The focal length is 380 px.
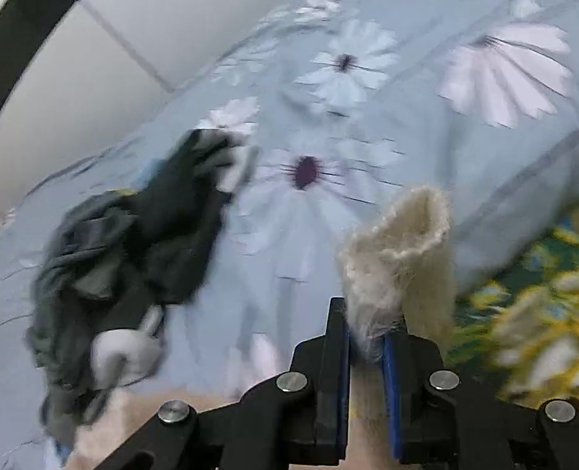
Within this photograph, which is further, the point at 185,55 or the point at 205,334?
the point at 185,55

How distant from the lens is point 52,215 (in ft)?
3.18

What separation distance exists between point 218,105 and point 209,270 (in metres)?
0.45

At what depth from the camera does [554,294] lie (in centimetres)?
19.3

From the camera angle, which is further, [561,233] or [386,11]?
[386,11]

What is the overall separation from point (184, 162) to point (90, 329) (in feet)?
0.73

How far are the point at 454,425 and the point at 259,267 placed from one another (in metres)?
0.25

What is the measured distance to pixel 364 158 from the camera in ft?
0.95

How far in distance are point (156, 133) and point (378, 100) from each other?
2.353 ft

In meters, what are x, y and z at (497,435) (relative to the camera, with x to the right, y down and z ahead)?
(0.038, 0.041, 0.058)

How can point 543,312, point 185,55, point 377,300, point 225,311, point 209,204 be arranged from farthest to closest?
point 185,55 → point 209,204 → point 225,311 → point 543,312 → point 377,300

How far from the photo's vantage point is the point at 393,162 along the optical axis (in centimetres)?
26.8

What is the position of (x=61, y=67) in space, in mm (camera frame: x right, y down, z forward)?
(-856, -564, 1083)

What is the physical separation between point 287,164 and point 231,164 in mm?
105

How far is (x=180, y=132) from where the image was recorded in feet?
2.57

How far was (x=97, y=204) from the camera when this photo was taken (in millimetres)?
416

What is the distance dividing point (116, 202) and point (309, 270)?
27.1 cm

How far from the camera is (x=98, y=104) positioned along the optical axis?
3.946 ft

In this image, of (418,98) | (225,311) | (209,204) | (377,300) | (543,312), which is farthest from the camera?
(209,204)

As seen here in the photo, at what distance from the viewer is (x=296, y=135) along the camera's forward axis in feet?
1.29

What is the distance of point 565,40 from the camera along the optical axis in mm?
194

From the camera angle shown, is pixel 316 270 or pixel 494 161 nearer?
pixel 494 161

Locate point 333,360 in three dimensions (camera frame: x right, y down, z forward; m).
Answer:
(0.010, 0.032, 0.092)
